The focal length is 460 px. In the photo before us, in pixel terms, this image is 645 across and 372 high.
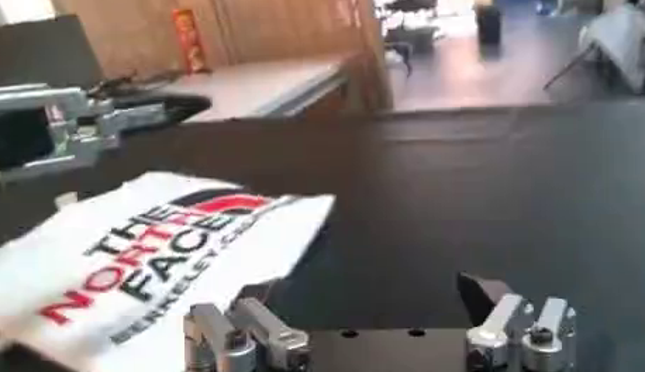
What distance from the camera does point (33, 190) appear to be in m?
0.757

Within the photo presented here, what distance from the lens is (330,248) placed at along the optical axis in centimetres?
40.3

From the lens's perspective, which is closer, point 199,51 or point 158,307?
point 158,307

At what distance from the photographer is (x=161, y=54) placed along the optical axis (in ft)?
5.885

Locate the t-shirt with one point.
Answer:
[130,262]

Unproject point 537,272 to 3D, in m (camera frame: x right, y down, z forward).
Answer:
(0.149, 0.060, 0.309)

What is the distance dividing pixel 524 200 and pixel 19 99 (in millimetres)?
367

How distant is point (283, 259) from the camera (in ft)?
1.251

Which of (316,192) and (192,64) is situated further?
(192,64)

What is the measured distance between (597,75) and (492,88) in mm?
743

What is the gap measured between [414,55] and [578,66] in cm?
209.9

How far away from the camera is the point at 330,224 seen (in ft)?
1.448

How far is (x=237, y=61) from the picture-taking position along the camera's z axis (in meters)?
1.674

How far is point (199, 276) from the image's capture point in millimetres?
375

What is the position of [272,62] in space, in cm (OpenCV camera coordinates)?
(-15.2, -37.9, 141.6)

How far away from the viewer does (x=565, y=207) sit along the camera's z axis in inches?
14.56

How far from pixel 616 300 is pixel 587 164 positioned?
196 millimetres
